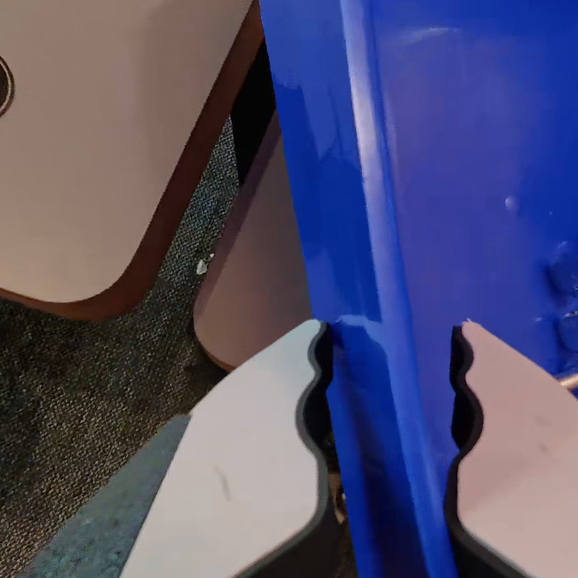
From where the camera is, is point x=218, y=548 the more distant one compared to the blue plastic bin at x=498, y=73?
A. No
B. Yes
A
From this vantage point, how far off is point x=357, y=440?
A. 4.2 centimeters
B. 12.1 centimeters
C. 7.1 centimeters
B
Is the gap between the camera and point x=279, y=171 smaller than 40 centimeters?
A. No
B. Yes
B
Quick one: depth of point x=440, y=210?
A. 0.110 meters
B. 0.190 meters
B
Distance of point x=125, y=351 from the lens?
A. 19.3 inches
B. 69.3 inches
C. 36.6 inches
C
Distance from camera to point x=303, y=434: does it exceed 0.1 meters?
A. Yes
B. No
B
